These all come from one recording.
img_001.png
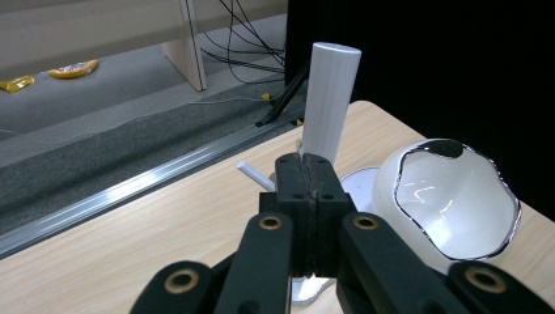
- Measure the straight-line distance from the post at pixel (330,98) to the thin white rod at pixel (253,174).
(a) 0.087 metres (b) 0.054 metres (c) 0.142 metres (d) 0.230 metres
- a
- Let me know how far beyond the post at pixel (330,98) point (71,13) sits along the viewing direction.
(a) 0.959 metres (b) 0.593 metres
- a
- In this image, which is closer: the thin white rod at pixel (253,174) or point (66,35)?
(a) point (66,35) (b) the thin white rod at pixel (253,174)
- b
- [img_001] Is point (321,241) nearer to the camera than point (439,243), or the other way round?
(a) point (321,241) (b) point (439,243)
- a
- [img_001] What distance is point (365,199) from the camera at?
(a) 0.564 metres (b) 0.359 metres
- b
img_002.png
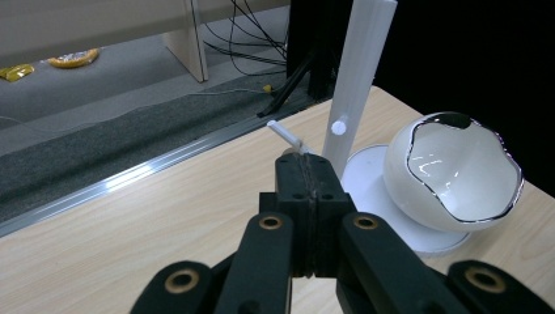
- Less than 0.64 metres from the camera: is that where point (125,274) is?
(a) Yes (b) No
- a
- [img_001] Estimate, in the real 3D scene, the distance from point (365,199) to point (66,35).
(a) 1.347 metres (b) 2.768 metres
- a
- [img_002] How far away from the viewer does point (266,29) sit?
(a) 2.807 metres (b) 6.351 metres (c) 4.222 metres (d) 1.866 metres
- d
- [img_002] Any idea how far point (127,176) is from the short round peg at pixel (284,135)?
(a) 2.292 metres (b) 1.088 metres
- b
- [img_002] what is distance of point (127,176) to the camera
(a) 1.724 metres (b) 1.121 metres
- b
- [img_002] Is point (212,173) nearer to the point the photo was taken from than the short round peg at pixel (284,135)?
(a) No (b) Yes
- a
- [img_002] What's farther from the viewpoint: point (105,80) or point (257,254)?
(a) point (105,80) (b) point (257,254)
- a
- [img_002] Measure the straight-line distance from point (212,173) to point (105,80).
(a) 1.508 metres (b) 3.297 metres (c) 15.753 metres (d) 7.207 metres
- a
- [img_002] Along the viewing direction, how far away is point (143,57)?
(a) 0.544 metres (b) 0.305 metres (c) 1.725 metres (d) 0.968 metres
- c
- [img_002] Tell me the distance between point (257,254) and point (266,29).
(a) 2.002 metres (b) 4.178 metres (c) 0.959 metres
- a
